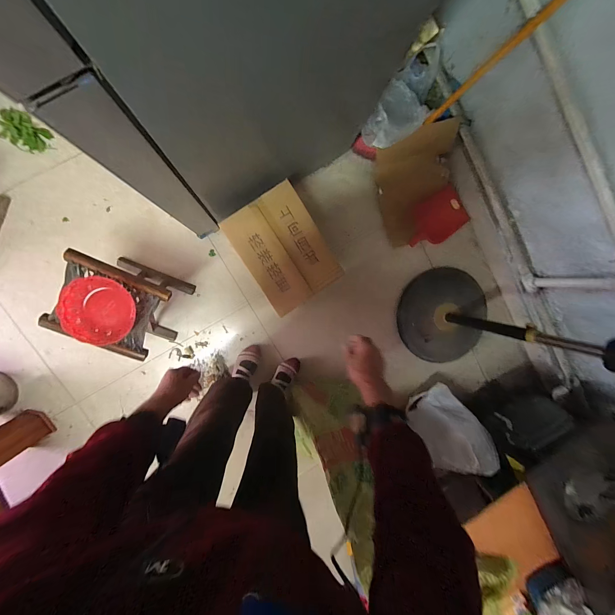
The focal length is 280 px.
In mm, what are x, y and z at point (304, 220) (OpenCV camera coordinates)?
(-10, -286, 909)

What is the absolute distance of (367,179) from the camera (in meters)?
1.227

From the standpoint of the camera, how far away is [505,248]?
1.200 meters

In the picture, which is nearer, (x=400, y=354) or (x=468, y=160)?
(x=468, y=160)

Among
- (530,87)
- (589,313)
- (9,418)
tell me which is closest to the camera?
(530,87)

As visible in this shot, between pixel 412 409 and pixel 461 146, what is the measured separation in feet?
3.640

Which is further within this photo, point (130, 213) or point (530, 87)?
point (130, 213)

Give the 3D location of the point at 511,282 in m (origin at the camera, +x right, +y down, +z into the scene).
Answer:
(0.919, -0.115, 1.253)

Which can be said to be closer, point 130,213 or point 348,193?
point 130,213

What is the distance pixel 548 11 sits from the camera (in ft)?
2.204

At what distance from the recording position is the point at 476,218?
1240mm

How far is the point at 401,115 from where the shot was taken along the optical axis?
0.998 metres

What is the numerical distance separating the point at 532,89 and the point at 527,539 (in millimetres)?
1492

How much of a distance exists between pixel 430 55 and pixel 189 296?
4.212 feet

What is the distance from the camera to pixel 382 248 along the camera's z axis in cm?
134.4

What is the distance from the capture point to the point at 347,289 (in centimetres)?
144.7

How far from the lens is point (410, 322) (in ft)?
4.217

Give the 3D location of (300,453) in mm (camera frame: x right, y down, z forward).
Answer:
(-26, 589, 1121)

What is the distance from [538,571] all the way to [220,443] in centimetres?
118.2

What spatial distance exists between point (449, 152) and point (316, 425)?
1.202 meters

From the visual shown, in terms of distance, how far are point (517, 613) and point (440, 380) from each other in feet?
2.625

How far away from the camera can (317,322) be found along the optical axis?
57.91 inches

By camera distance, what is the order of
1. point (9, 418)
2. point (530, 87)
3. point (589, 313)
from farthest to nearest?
1. point (9, 418)
2. point (589, 313)
3. point (530, 87)
